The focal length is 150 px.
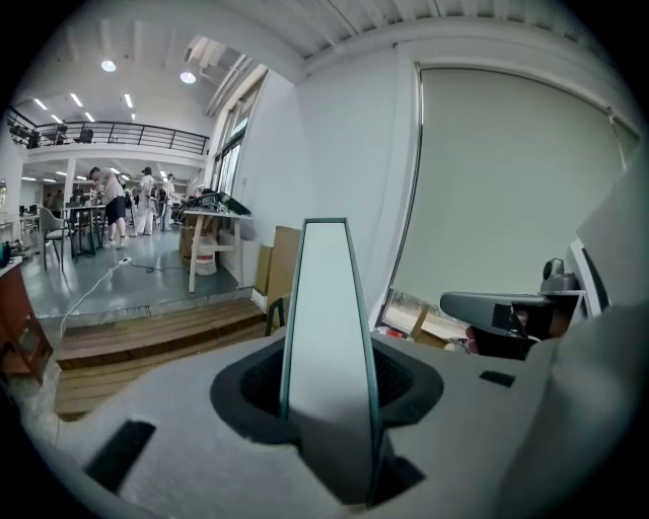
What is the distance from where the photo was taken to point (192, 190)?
3.80 meters

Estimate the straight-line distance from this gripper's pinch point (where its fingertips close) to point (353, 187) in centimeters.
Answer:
93.2

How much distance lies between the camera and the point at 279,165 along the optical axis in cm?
132.3

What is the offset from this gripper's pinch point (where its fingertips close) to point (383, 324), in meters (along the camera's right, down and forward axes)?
(0.450, 0.461, 0.985)

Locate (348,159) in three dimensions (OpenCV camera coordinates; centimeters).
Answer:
(15.1, -64.3, 88.2)

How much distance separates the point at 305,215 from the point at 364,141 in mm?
657

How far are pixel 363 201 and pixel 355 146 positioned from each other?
0.39 metres

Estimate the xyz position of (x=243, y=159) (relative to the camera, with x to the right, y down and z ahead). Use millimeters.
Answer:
(-1177, -1448, 1844)

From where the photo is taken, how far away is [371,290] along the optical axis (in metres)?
0.84

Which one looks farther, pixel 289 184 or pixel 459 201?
pixel 289 184

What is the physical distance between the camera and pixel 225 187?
309.2cm

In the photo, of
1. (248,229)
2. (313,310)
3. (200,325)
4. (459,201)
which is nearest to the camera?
(313,310)

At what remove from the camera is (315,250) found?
0.11 metres

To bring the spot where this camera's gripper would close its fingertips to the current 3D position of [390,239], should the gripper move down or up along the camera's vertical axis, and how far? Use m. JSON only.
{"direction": "up", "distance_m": 0.154}

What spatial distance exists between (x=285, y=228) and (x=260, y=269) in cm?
55.1

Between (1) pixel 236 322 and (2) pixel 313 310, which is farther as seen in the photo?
(1) pixel 236 322

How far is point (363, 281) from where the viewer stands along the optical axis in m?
0.87

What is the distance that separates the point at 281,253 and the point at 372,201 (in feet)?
2.76

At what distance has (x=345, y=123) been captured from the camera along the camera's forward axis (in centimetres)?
86.5

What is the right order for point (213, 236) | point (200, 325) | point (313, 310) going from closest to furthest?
1. point (313, 310)
2. point (200, 325)
3. point (213, 236)

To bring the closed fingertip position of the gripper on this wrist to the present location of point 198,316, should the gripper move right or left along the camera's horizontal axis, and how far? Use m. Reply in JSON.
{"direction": "left", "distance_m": 1.060}

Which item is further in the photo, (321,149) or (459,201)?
(321,149)

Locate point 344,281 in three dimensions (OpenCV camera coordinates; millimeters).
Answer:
(12, 14, 94)

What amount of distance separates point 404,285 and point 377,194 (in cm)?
60.0

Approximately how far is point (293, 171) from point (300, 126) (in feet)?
1.53

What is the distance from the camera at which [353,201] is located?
89.0 centimetres

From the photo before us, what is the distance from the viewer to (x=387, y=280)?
3.077 feet
